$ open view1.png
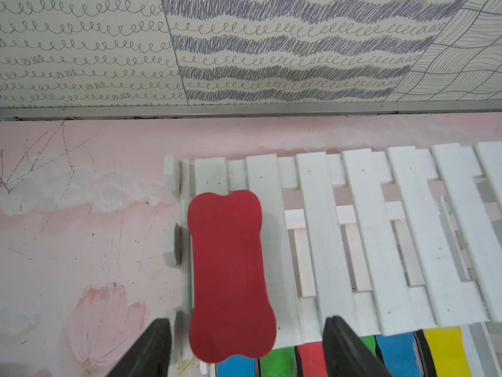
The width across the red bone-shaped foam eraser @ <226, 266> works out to 3.2 cm.
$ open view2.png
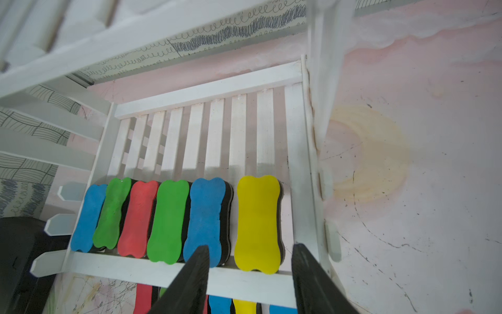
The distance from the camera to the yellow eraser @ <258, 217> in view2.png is 14.5 cm.
